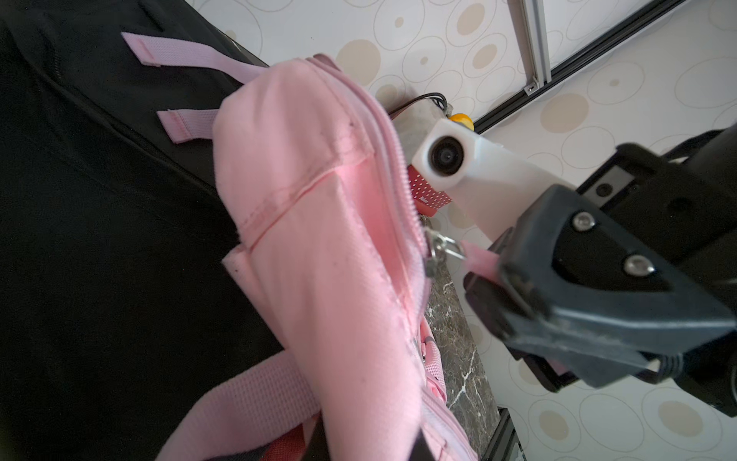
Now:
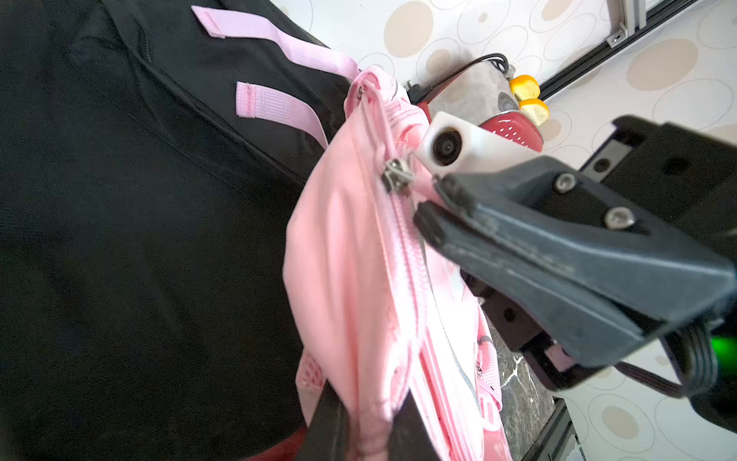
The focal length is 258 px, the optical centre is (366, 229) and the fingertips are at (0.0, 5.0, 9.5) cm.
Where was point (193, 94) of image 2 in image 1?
[115, 117]
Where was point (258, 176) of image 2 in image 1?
[191, 205]
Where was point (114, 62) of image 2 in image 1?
[10, 77]
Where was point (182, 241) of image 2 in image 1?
[89, 284]
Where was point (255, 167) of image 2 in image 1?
[187, 196]
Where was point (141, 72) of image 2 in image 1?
[47, 91]
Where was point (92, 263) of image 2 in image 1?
out of view
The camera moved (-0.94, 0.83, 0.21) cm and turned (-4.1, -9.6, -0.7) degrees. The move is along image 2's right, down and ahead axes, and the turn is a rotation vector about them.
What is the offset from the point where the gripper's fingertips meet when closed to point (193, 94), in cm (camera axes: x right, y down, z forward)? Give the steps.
In image 1: (115, 117)
Lens distortion: small, but non-square pixels can throw off triangulation
Depth ≈ 20.0 cm
Right of the camera ≈ -13.4 cm
Down from the camera ≈ -9.8 cm
Offset = (right, down, depth) − fingertips = (-13.4, -9.8, 20.0) − (0.0, 5.0, 9.5) = (-13.4, -14.8, 10.5) cm
Between the fingers? no
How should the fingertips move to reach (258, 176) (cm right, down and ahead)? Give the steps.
In image 1: (191, 205)
Lens distortion: small, but non-square pixels can throw off triangulation
Depth ≈ 21.9 cm
Right of the camera ≈ -9.2 cm
Down from the camera ≈ -4.2 cm
Offset = (right, down, depth) − fingertips = (-9.2, -4.2, 21.9) − (0.0, 5.0, 9.5) = (-9.2, -9.2, 12.4) cm
Between the fingers? no
